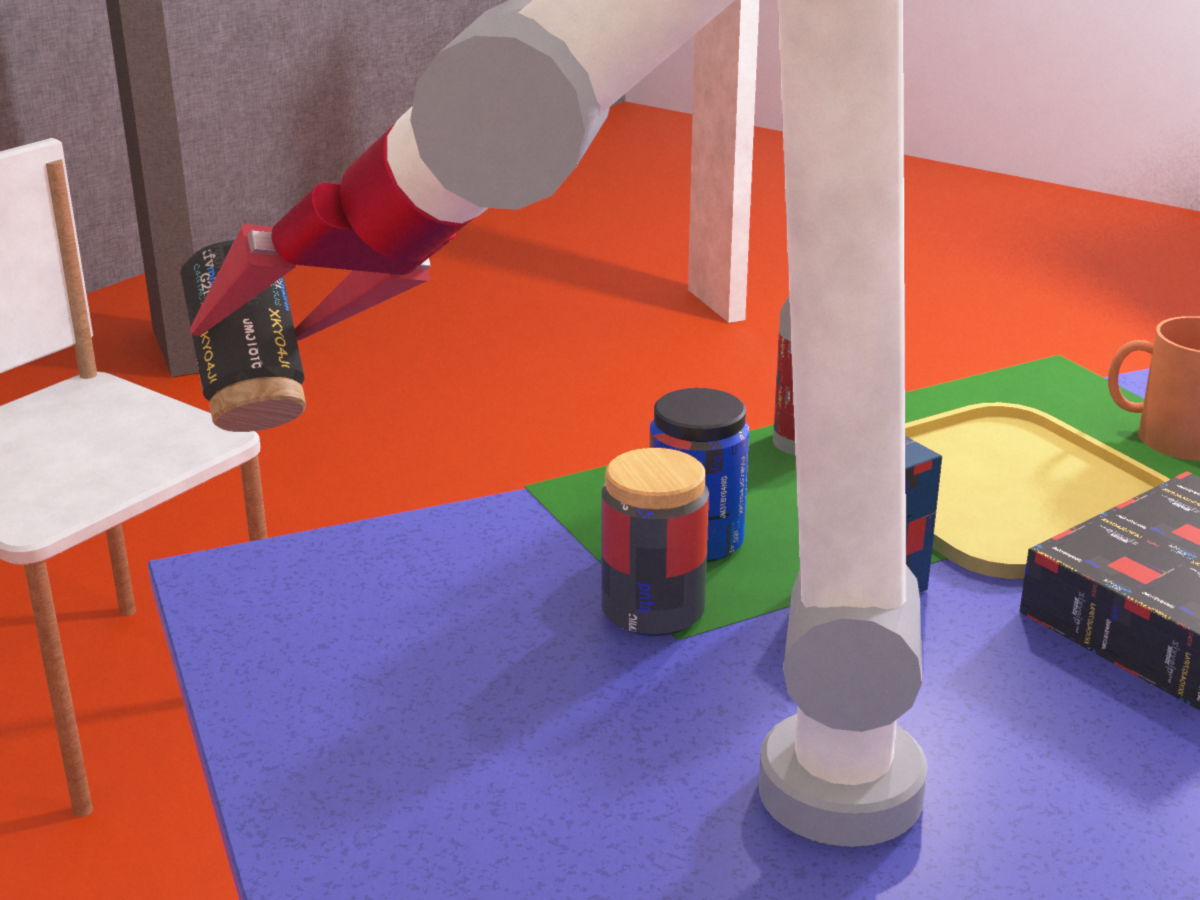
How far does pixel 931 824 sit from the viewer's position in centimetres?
103.2

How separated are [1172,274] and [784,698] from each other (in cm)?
346.3

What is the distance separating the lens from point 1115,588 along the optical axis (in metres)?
1.18

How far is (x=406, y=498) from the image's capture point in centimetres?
314.4

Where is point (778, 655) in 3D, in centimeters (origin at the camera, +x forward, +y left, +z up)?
(120.4, -13.7, -15.8)

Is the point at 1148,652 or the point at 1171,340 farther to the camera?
the point at 1171,340

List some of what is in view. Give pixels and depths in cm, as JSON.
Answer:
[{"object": "jar", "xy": [245, 351], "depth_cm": 94.0}]

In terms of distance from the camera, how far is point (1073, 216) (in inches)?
184.12

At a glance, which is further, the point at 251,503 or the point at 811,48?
the point at 251,503

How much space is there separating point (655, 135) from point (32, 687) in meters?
3.42

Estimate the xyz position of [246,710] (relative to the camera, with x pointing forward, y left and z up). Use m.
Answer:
(1.143, 0.257, -0.190)

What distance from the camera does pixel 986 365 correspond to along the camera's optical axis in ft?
12.19

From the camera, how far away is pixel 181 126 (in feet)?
13.90

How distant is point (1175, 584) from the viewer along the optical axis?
1181mm

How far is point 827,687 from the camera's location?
96.6 centimetres

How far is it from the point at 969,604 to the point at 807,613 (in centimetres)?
34.4

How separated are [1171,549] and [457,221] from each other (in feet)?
2.26

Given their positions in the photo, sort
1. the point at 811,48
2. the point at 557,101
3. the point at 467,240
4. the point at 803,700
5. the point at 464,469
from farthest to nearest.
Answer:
1. the point at 467,240
2. the point at 464,469
3. the point at 803,700
4. the point at 811,48
5. the point at 557,101
